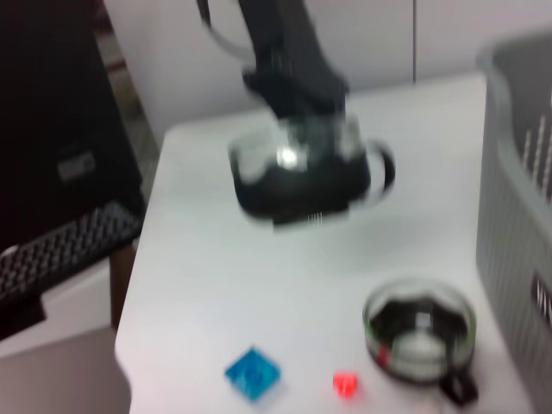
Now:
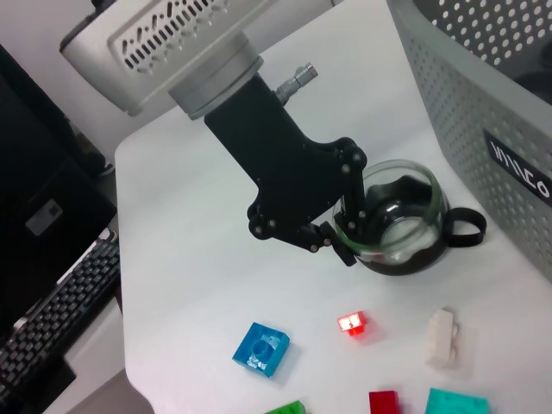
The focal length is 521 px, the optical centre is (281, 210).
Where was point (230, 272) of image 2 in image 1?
[243, 291]
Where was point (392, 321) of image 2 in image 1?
[381, 398]
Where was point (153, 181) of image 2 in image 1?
[195, 174]
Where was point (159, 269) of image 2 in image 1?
[177, 260]
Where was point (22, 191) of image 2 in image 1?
[69, 133]
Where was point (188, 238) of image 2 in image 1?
[212, 241]
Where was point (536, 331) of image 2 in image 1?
out of view
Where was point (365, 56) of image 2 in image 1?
[429, 140]
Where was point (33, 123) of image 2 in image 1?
[104, 77]
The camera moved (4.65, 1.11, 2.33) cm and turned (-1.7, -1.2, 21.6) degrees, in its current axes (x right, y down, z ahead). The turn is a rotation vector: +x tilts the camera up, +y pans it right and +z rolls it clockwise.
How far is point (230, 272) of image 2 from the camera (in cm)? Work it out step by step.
In image 1: (243, 291)
Lens distortion: small
With the camera's turn undone = (243, 291) rotated by (1.7, 1.2, -21.6) degrees = (283, 282)
Shift in x = 283 - 230 = 53 px
Pixels from centre = 283 - 281 = 2 px
Depth = (focal length * move right - pixels from centre * move ahead) / shift = (521 * 4.65 - 2 * 2.33) / 53 = (2422.65 - 4.66) / 53 = 2417.99 / 53 = 45.6 cm
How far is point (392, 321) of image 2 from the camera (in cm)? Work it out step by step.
In image 1: (381, 398)
Lens distortion: small
With the camera's turn undone = (381, 398) rotated by (1.7, 1.2, -21.6) degrees = (450, 330)
Shift in x = 450 - 392 = 58 px
Pixels from centre = 450 - 281 = 169 px
Depth = (focal length * move right - pixels from centre * move ahead) / shift = (521 * 4.65 - 169 * 2.33) / 58 = (2422.65 - 393.77) / 58 = 2028.88 / 58 = 35.0 cm
